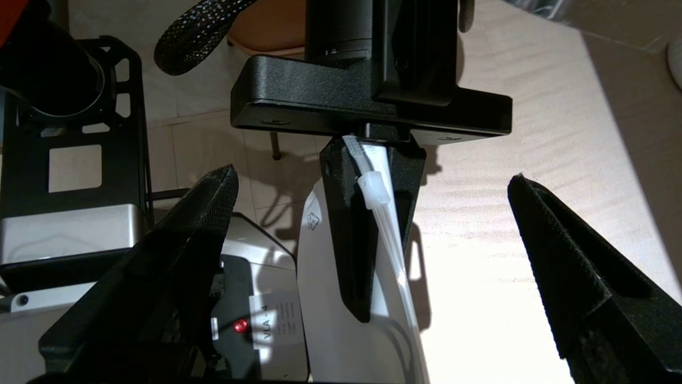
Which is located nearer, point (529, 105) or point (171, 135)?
point (529, 105)

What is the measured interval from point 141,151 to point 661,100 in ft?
1.743

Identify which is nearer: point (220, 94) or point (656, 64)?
point (656, 64)

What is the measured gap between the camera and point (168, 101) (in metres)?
1.130

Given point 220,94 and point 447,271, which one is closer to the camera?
point 447,271

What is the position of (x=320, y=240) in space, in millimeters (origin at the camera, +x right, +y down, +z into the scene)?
(-9, 22, 164)

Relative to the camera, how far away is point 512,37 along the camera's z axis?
284 mm

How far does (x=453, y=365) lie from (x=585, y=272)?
0.585ft

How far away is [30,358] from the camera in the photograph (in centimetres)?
23.0

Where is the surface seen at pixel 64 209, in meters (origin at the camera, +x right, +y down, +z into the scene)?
(-0.319, 0.020, 0.410)

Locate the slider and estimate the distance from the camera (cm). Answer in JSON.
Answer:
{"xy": [374, 189], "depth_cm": 11.8}

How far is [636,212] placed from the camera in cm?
25.6

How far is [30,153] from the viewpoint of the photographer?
1.403 ft

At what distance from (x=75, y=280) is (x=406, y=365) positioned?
0.445 m

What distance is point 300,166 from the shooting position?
108.9 centimetres

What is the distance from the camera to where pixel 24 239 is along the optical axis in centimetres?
39.6

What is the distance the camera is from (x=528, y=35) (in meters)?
0.285

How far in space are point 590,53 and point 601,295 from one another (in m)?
0.296
